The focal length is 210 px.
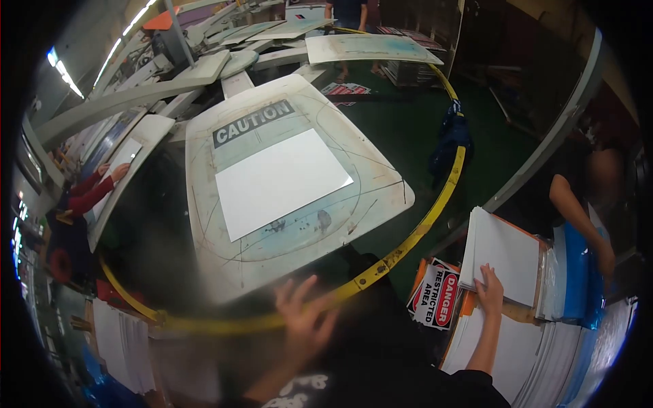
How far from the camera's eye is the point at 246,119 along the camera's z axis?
713 millimetres

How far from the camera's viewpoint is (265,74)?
1.544 meters

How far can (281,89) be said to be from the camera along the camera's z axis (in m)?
0.802

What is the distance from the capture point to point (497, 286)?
0.372 metres

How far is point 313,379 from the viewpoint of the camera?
0.232 meters

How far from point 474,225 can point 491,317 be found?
11.68 inches

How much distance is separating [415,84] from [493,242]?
6.980ft

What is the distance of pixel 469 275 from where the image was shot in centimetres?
46.2

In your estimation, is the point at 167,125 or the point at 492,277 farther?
the point at 167,125

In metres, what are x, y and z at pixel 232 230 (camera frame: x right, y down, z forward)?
(-0.254, 0.058, 0.494)

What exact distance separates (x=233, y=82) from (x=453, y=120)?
4.035 feet

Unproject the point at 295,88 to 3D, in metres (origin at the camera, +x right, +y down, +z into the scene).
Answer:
(-0.149, -0.512, 0.786)

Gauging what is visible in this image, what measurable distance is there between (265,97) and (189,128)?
0.386m

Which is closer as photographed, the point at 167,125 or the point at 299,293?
the point at 299,293

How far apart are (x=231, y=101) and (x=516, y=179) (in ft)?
3.707

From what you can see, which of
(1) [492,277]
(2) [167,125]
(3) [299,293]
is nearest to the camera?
(3) [299,293]

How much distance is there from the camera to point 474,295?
447 mm

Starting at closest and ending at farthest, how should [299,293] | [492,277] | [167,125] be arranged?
1. [299,293]
2. [492,277]
3. [167,125]

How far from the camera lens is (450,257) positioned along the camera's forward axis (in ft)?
4.962

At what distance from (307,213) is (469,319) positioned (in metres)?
0.523

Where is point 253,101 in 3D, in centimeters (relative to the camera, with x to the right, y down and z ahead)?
(-33.5, -46.1, 77.6)

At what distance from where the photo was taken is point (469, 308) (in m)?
0.428

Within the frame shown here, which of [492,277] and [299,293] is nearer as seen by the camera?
[299,293]
